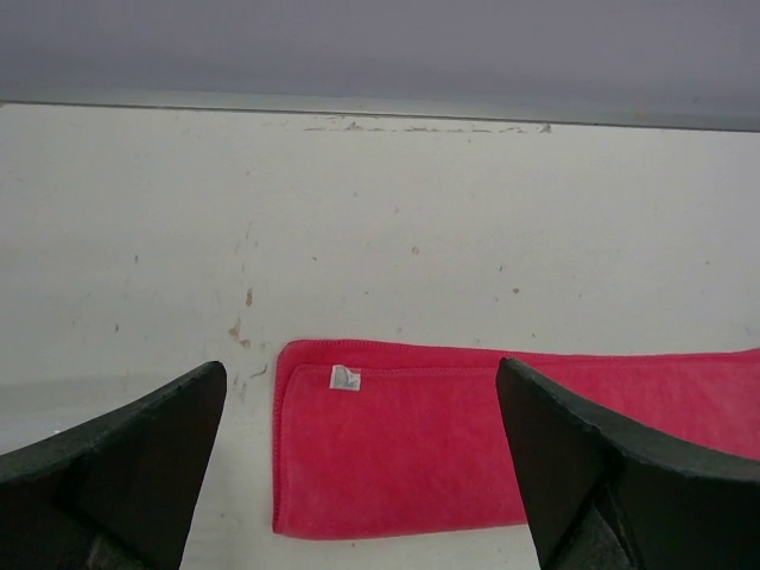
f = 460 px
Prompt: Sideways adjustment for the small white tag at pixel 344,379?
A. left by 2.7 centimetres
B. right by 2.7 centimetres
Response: A

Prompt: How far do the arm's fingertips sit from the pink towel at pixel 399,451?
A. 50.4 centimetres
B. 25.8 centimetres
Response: B

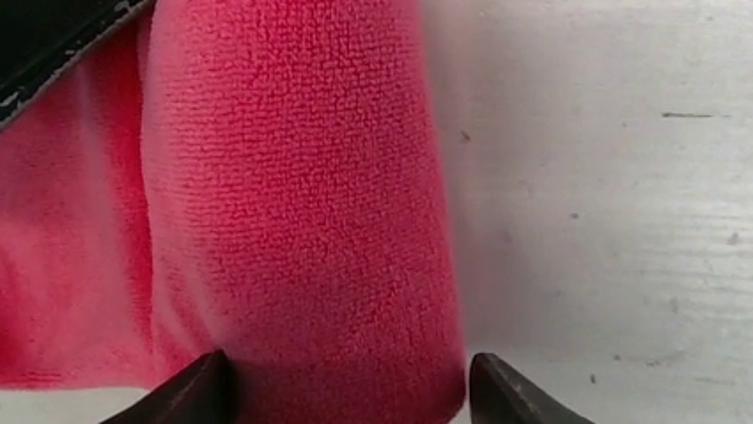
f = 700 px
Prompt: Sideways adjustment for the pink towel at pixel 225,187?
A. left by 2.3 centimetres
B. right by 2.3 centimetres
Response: A

